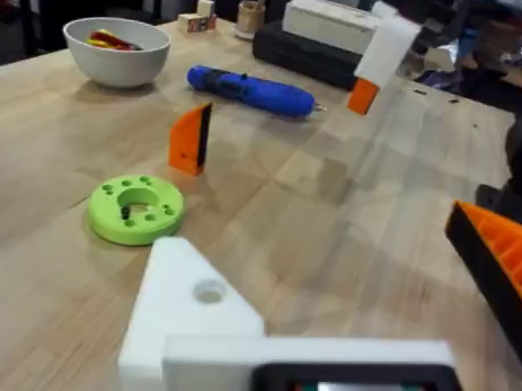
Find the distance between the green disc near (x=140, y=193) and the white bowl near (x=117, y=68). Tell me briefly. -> 249 millimeters or so.
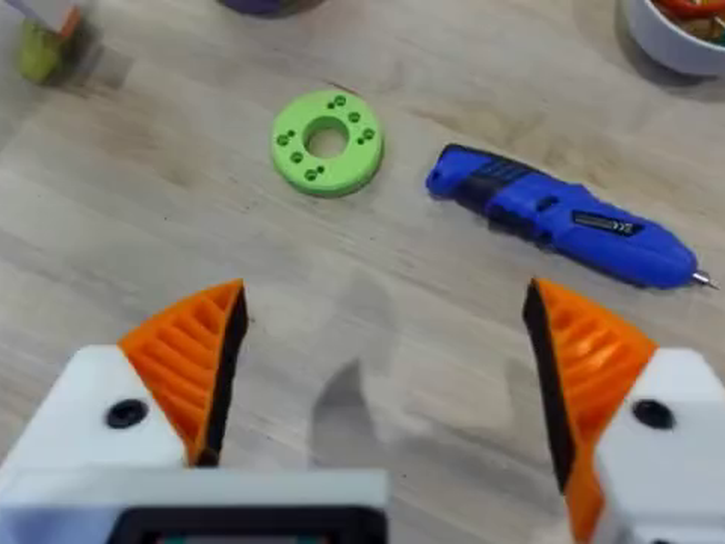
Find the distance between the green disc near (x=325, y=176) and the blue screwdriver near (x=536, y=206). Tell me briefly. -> 163 millimeters or so.
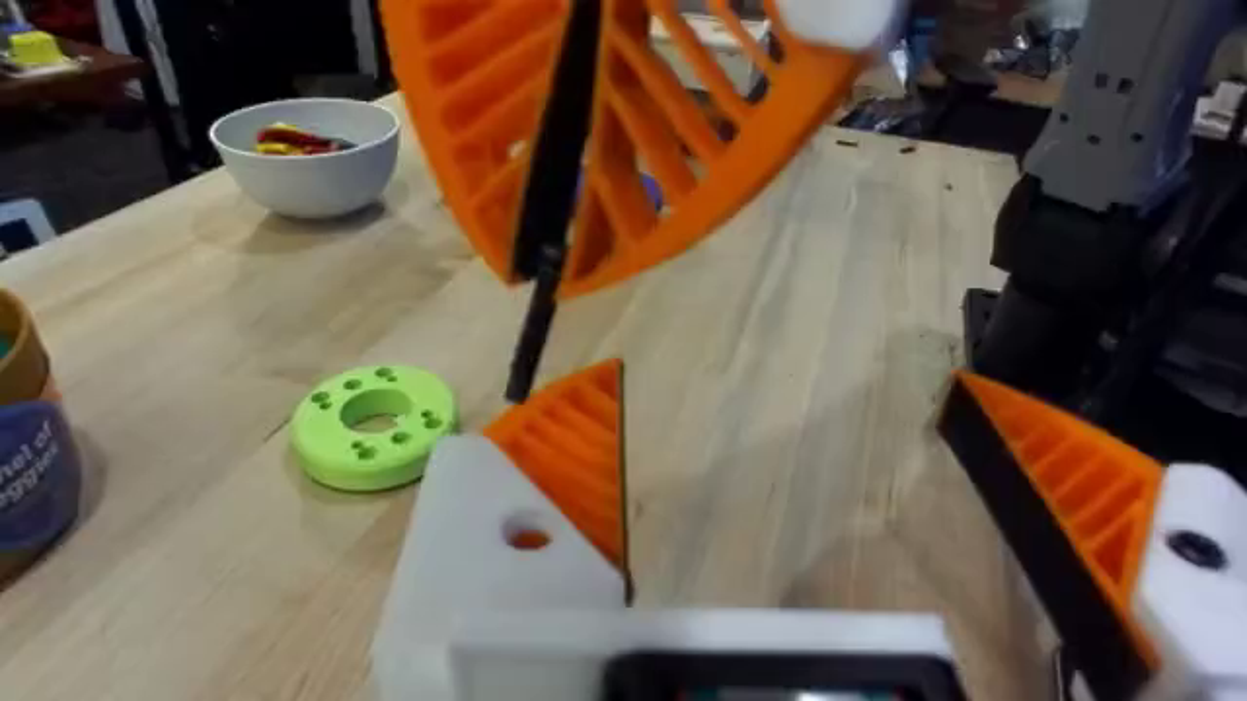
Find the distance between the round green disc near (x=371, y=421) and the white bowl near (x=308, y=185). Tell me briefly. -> 255 millimeters or so.
